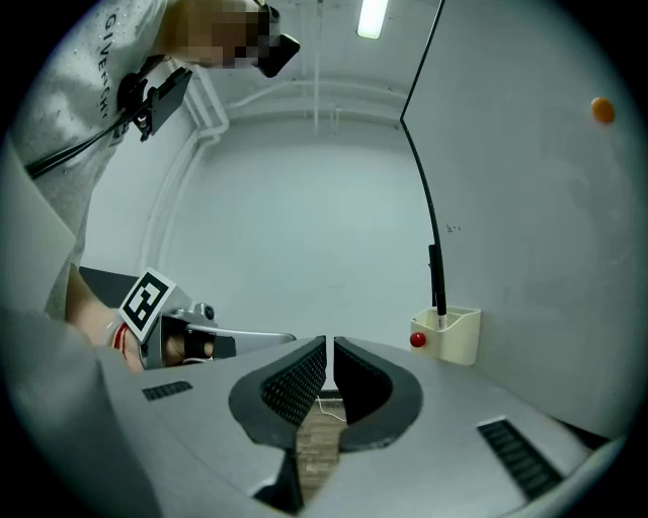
**Question:** Camera-to-point column 423, row 286 range, in m?
**Answer:** 1.49 m

**Question:** State how much farther from the camera point column 217, row 217 is than the black whiteboard marker located at column 439, row 298. (Unit: m)
**Answer:** 1.33 m

**Question:** How far is point column 440, row 267 from me, looking through this camera, in m?
**Answer:** 0.35 m

